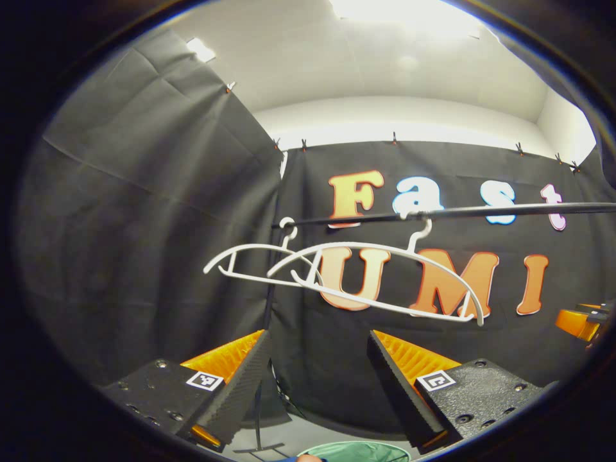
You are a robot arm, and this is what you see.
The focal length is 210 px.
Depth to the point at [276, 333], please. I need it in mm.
898 mm

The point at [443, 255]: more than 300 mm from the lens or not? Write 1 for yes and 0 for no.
1

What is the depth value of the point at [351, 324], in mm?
744 mm

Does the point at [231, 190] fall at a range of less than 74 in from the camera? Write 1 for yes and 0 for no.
1

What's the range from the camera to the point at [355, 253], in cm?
80 cm

